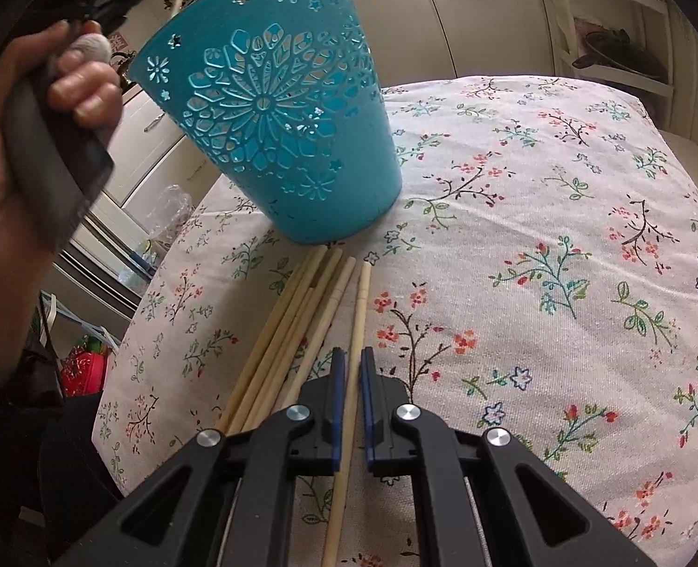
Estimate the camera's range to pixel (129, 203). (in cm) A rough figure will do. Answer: Estimated at 90 centimeters.
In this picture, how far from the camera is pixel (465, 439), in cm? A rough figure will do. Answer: Depth: 7 centimeters.
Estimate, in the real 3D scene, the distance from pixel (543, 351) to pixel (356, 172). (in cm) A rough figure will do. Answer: They're about 13 centimeters apart.
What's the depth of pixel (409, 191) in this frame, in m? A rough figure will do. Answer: I'd say 0.18 meters.
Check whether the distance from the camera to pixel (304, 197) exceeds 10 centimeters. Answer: Yes
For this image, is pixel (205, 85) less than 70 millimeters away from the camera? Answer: No
